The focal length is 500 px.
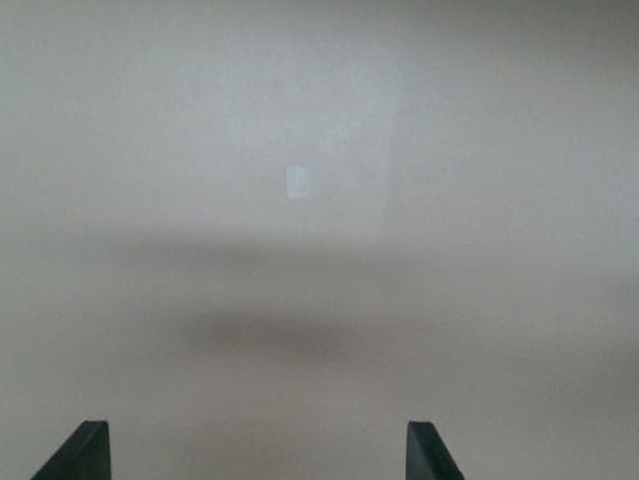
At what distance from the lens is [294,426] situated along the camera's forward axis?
55.0 cm

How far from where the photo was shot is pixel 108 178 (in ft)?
1.641

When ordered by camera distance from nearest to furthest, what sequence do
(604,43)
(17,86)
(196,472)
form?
(17,86)
(604,43)
(196,472)

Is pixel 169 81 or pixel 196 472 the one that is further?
pixel 196 472

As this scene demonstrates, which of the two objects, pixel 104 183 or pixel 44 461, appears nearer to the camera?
pixel 104 183

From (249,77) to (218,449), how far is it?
39.9 cm

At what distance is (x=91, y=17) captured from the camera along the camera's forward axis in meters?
0.476

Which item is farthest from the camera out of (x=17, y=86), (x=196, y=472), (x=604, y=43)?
(x=196, y=472)

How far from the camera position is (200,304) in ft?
1.720

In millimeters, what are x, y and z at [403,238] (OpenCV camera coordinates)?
(87, -2, 528)

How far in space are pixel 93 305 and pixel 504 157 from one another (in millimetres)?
454

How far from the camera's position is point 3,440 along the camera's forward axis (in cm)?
53.0

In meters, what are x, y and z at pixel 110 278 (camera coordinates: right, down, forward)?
(-0.219, 0.040, 0.514)

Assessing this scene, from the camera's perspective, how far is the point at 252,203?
513 mm

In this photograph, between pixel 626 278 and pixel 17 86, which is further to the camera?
pixel 626 278

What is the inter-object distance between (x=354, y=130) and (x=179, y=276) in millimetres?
235

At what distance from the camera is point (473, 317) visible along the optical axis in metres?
0.546

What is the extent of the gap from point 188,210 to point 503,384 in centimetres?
38.8

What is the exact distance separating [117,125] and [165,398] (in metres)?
0.293

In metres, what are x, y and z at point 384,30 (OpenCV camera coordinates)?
(0.063, -0.205, 0.497)

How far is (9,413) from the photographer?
52.6cm

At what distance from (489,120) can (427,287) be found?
18.2 cm

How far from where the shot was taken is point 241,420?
545 mm
